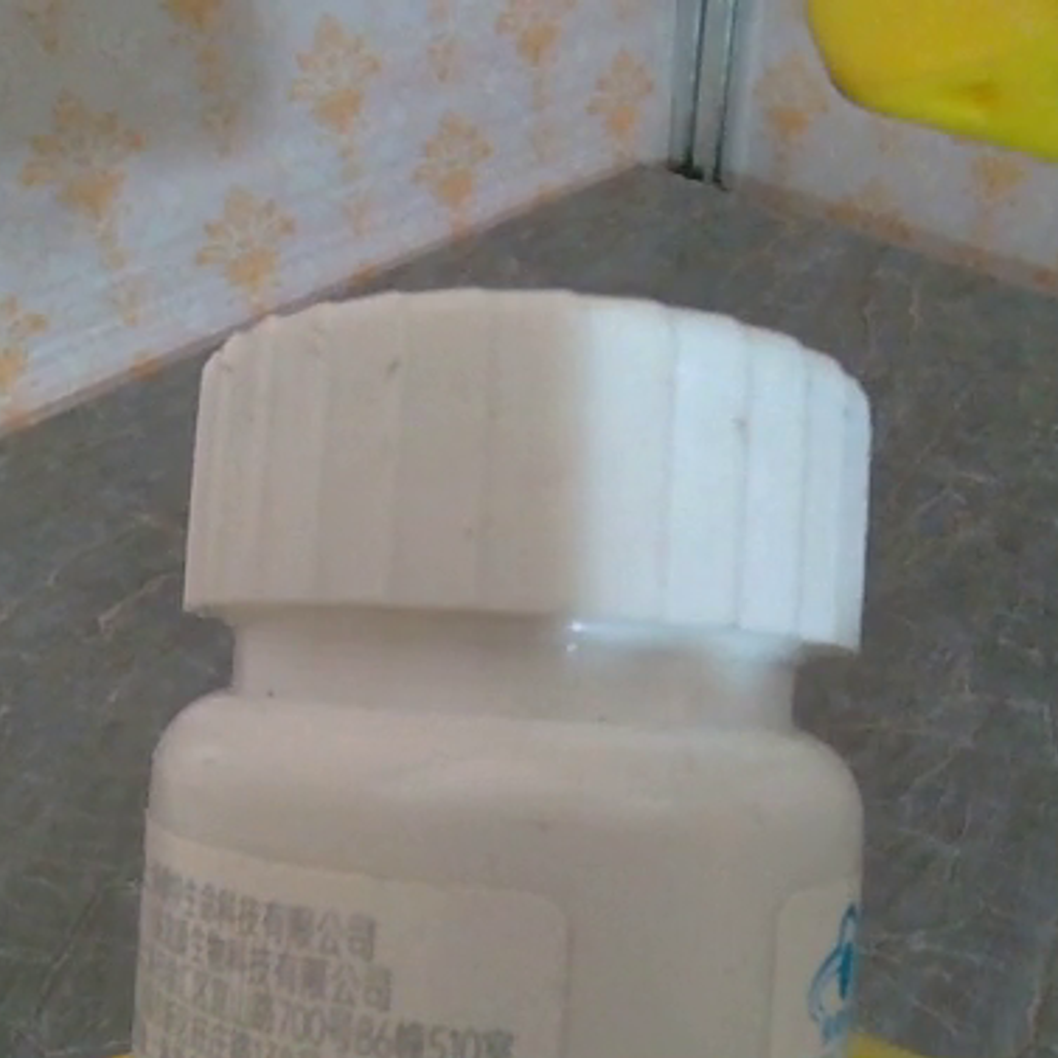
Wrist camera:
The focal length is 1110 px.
Query: Answer down or up: on screen, which way is the white bottle from the ribbed white cap at pixel [467, 450]?
Result: down
Query: In the robot's view, is the ribbed white cap at pixel [467, 450] narrower than 3 centimetres?
Result: yes
